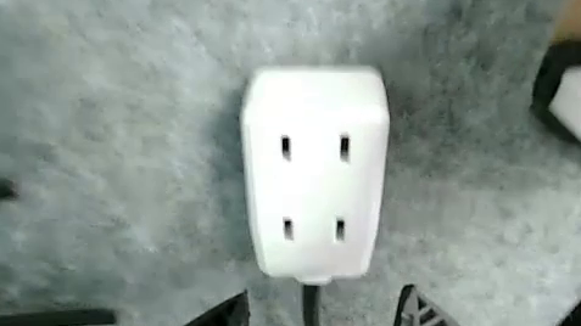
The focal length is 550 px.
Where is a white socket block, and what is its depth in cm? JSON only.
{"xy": [316, 174], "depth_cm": 11.8}
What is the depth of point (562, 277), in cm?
17.7
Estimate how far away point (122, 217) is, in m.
0.147
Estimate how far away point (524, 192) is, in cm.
15.3
